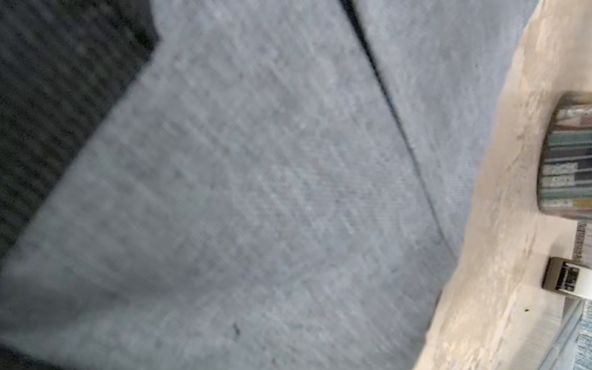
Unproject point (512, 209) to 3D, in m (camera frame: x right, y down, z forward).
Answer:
(0.139, 0.017, 0.279)

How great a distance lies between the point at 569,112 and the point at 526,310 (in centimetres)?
14.9

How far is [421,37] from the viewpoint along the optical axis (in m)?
0.106

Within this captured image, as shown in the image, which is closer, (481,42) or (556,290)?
(481,42)

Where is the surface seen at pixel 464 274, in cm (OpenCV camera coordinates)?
(9.3, 4.8, 23.5)

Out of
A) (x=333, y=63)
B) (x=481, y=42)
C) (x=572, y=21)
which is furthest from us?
(x=572, y=21)

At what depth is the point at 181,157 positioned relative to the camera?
0.065 meters

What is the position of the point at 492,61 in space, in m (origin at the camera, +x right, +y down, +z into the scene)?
(0.064, -0.037, 0.144)

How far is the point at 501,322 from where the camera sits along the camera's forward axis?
30.1cm

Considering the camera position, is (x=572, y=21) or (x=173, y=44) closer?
(x=173, y=44)

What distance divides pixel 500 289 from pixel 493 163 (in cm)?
9.5

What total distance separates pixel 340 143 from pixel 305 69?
0.017 meters

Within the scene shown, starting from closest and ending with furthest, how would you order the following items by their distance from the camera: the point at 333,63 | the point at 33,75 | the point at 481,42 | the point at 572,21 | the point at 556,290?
1. the point at 33,75
2. the point at 333,63
3. the point at 481,42
4. the point at 572,21
5. the point at 556,290

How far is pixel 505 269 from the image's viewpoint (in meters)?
0.287

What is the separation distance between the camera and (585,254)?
52.0cm

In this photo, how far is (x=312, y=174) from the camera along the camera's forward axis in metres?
0.084

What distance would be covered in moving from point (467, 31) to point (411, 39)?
0.033 meters

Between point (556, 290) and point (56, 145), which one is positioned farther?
point (556, 290)

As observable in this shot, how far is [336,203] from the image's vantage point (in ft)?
0.295

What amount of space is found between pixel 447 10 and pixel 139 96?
3.46 inches

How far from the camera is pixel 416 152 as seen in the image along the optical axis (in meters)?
0.110

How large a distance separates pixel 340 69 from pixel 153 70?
3.9cm

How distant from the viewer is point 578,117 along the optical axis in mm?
292
